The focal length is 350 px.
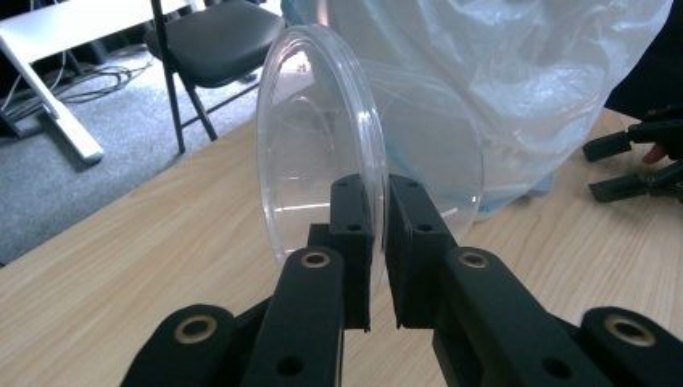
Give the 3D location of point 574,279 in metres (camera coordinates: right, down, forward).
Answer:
(0.202, 0.074, 0.298)

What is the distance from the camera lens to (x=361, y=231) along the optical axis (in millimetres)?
80

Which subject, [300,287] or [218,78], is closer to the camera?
[300,287]

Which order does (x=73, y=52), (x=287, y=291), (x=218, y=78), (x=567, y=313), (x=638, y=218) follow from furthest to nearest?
1. (x=73, y=52)
2. (x=218, y=78)
3. (x=638, y=218)
4. (x=567, y=313)
5. (x=287, y=291)

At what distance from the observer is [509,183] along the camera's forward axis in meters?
0.272

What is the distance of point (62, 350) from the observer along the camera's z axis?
27.1 cm

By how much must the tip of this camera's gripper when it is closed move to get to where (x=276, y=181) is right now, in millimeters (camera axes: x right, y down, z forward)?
(-47, -14, 89)

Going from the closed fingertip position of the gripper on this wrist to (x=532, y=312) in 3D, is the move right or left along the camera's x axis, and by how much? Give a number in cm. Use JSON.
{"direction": "right", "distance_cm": 2.1}

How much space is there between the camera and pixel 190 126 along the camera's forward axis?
1.399m

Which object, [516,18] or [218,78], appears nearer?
[516,18]

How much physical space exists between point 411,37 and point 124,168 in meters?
1.346

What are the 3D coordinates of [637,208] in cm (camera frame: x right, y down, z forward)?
(29.6, 1.5, 34.5)

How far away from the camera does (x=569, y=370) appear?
0.047m

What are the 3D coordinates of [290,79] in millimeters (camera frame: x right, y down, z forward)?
(-25, -59, 180)

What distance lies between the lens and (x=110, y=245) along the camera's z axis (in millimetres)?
334

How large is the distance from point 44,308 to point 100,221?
9.1 centimetres

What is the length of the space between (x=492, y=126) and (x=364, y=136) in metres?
0.142

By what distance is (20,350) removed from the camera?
272 millimetres

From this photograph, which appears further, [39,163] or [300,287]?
[39,163]

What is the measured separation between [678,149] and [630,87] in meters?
0.968

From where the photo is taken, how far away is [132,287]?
30.4cm

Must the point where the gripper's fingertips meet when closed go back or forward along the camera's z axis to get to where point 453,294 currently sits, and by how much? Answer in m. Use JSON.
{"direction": "back", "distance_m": 0.045}

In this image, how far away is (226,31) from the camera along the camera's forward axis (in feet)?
3.208

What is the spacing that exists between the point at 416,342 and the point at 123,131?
1.509 metres

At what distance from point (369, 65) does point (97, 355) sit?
29.5cm

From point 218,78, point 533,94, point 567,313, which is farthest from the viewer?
point 218,78

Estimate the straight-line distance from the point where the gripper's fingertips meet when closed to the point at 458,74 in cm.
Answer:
12.2
